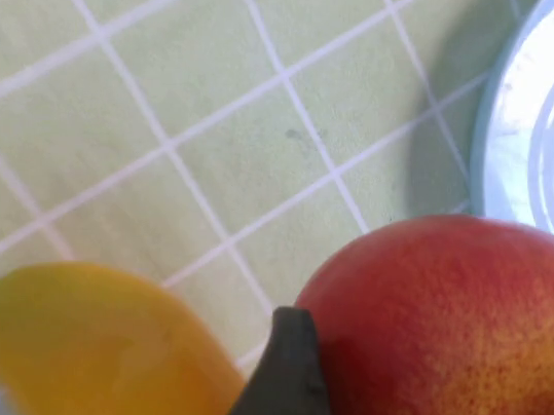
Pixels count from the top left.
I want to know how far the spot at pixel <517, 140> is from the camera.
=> 9.8 inches
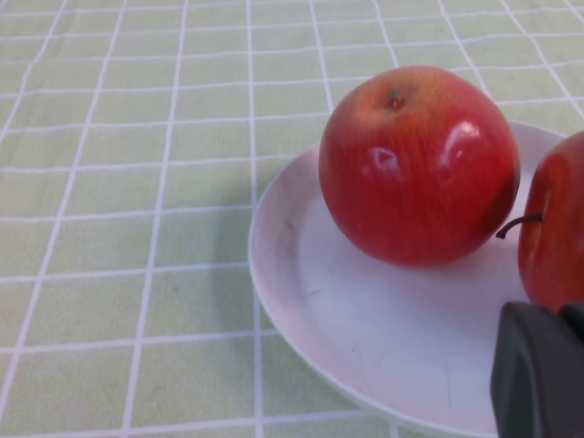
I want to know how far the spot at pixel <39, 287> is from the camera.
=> 11.3 inches
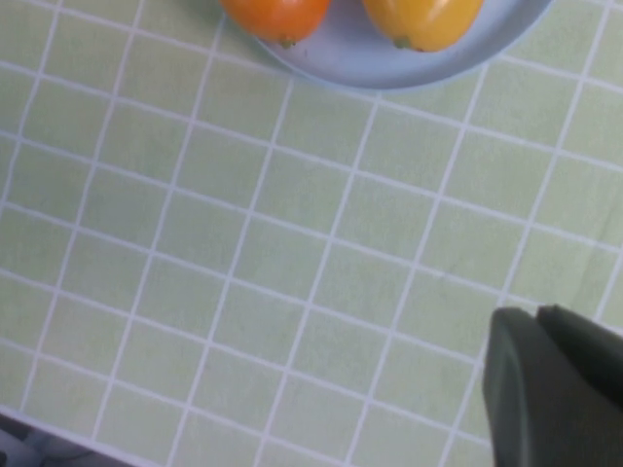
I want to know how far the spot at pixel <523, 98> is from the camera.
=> 12.9 inches
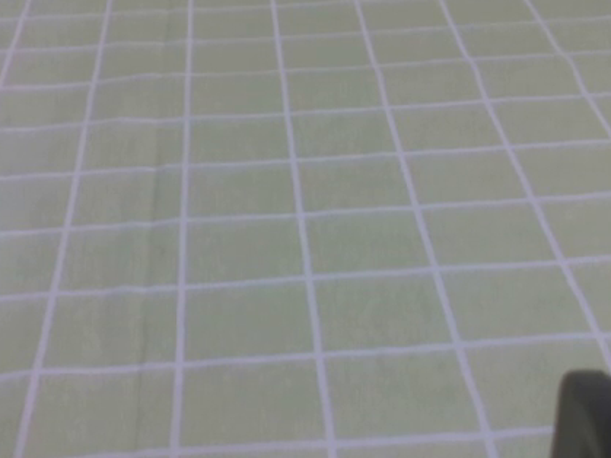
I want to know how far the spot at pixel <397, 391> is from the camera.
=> 12.1 inches
